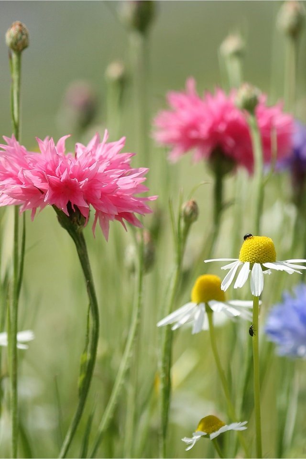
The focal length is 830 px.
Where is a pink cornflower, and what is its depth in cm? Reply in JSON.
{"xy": [220, 126], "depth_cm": 27.1}
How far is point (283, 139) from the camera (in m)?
0.29
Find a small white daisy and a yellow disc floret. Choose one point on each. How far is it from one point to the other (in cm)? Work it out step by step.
Small white daisy: pixel (211, 299), depth ≈ 20.2 cm
Yellow disc floret: pixel (257, 250), depth ≈ 18.4 cm
Gap in the image plane ≈ 1.5 cm
Depth gap = 20.2 - 18.4 = 1.8 cm
Distance = √(gap in the image plane² + depth gap²) = √(1.5² + 1.8²) = 2.3 cm
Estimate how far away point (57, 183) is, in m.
0.19
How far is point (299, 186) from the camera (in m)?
0.30
